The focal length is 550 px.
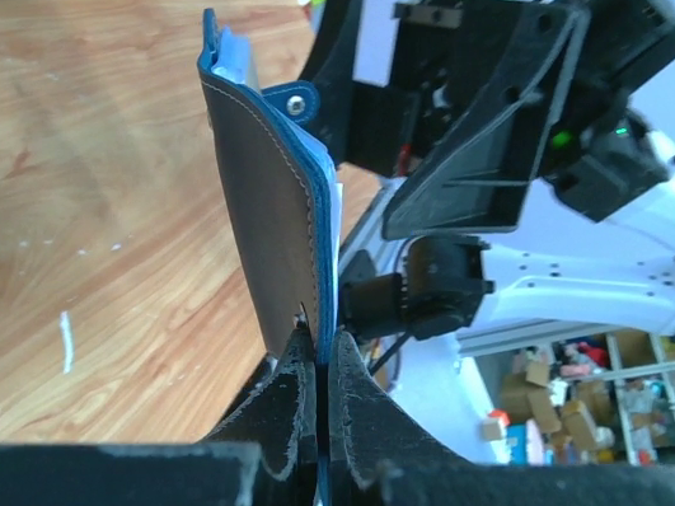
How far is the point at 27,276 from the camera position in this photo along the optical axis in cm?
28.3

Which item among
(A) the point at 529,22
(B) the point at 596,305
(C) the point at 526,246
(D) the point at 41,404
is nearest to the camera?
(A) the point at 529,22

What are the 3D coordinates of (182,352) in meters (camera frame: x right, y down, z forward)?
(-0.104, 0.067, 0.366)

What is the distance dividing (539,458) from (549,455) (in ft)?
1.035

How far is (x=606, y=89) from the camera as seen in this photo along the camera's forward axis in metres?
0.328

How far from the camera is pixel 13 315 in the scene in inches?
10.67

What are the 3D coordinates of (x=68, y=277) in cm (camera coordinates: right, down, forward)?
(-15.1, 1.4, 30.5)

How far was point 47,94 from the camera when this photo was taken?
1.072 feet

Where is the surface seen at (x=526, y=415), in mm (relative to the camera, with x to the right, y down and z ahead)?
(1403, 1203, 4034)

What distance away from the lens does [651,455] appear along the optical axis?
166.36 inches

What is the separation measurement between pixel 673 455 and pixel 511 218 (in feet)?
16.029

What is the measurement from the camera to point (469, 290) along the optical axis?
0.492 m

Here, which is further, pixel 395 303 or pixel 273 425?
pixel 395 303

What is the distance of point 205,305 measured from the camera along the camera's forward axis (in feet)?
1.309

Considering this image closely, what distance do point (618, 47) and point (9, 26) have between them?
0.343 metres

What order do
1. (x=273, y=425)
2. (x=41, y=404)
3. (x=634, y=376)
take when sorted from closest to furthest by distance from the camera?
(x=273, y=425), (x=41, y=404), (x=634, y=376)

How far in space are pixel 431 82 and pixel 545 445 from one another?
4263 mm

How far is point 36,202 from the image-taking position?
0.987ft

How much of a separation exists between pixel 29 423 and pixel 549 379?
4416 mm

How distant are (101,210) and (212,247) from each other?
0.335ft

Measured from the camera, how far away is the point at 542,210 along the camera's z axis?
0.788m

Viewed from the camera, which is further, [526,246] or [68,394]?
[526,246]
